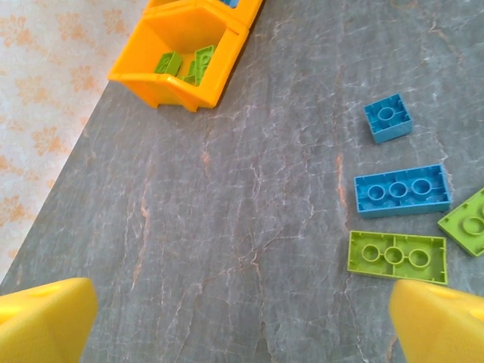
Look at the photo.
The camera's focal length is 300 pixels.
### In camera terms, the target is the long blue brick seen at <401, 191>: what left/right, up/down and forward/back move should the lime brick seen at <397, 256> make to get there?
Right: 0.5 inches, up: 1.9 inches, forward: 0.6 inches.

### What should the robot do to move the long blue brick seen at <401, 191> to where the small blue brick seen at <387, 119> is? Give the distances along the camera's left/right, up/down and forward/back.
Left: 0.0 inches, up: 2.5 inches, forward: 0.9 inches.

